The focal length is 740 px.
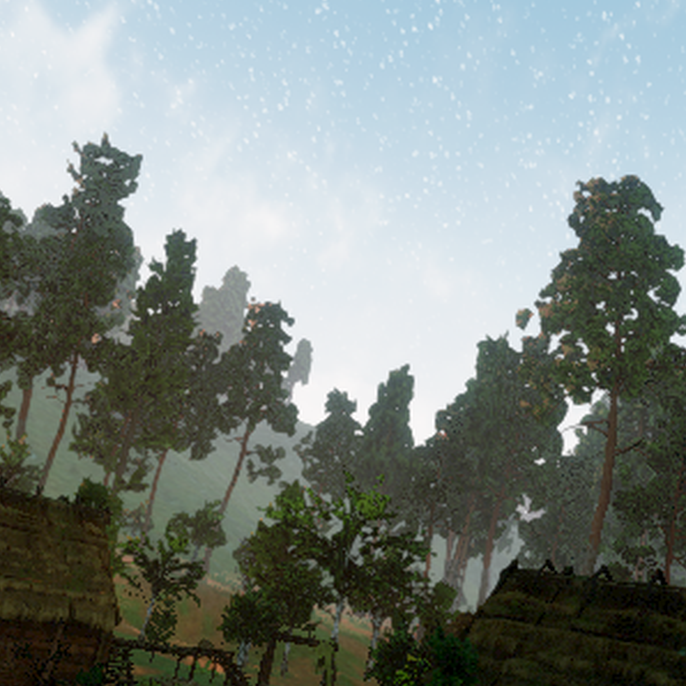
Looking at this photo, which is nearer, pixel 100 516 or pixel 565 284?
pixel 100 516

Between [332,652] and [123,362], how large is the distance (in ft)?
126

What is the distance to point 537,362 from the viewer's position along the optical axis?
8032cm

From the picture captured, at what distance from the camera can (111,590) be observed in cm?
3175

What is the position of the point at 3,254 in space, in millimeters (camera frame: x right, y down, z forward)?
(-30494, -7846, 65229)

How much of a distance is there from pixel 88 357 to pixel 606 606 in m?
54.9

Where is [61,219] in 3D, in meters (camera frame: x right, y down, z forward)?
(-30.51, -13.16, 78.78)

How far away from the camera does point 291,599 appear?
172 ft

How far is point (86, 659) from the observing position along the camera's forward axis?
98.4 feet

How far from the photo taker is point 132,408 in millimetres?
72536

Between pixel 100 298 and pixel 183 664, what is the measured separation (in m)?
37.5

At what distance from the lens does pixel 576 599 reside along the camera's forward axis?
2222 centimetres

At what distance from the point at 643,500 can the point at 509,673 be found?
52.6m

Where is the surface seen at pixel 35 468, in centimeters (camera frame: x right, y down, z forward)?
(-2805, 1150, 6597)

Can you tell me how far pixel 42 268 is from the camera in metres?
73.5

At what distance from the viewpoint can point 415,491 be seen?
2993 inches

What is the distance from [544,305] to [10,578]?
6339 centimetres

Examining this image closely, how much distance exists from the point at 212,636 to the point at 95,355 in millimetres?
28702

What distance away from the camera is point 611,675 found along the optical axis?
18762 millimetres
